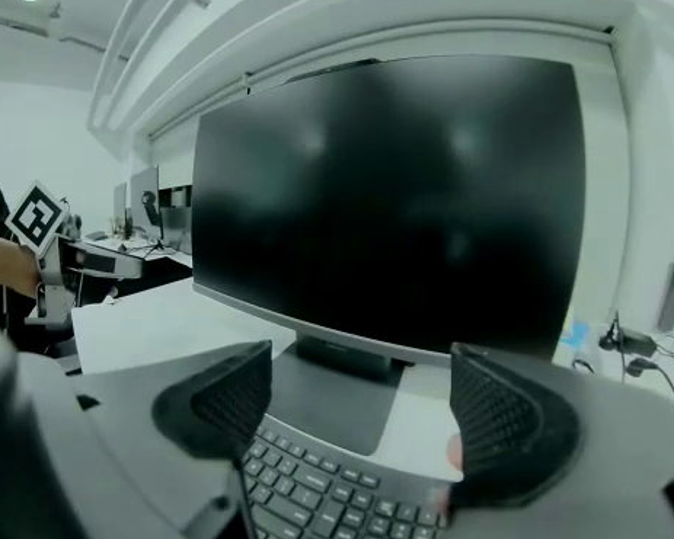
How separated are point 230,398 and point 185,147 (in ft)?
6.920

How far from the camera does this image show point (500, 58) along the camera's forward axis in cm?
11.9

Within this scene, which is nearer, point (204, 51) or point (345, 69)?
point (345, 69)

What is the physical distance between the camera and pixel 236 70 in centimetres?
90.1

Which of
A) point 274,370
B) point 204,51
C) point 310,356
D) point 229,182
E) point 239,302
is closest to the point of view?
point 229,182

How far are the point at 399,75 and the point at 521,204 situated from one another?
0.176m

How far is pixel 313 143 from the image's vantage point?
8.82 inches

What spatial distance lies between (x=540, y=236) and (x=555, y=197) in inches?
1.51

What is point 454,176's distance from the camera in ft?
0.560

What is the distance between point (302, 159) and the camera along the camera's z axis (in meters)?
0.234

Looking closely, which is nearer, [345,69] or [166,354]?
[345,69]

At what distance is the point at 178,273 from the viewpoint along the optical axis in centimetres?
78.5

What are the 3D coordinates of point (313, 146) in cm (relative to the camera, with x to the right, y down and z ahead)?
(-2.8, -13.8, 22.4)

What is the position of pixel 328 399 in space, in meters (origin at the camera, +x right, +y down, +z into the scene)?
(-0.015, 0.191, 0.308)

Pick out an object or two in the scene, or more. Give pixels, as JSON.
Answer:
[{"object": "keyboard", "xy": [332, 512]}]

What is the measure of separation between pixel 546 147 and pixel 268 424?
16.61 inches

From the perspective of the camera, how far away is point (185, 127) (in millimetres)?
1429

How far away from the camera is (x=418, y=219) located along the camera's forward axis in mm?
194
